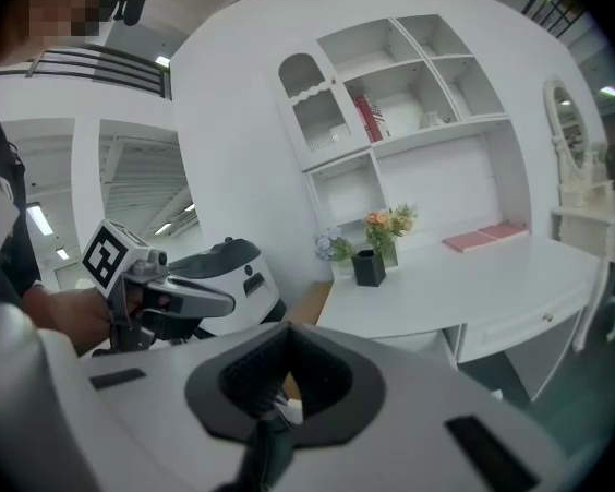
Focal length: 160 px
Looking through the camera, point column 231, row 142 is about 39.2in away.
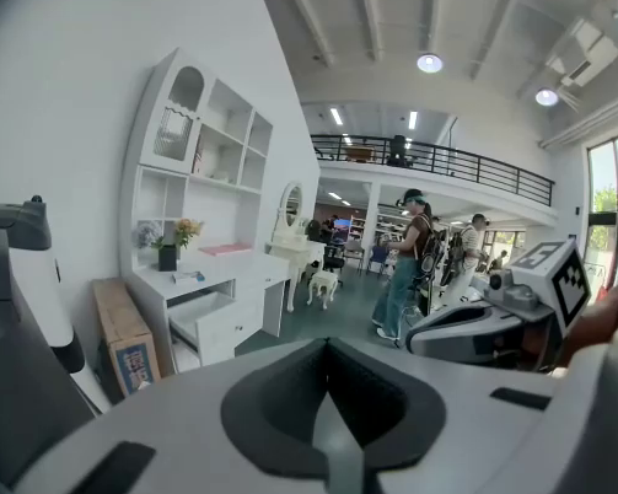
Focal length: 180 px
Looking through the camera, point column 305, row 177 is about 110.3in away.
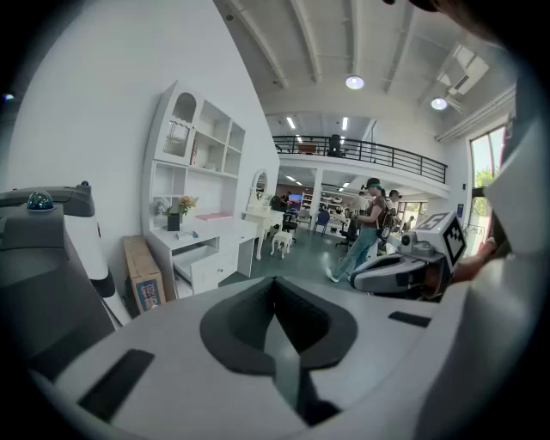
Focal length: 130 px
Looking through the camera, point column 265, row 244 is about 111.5in away.
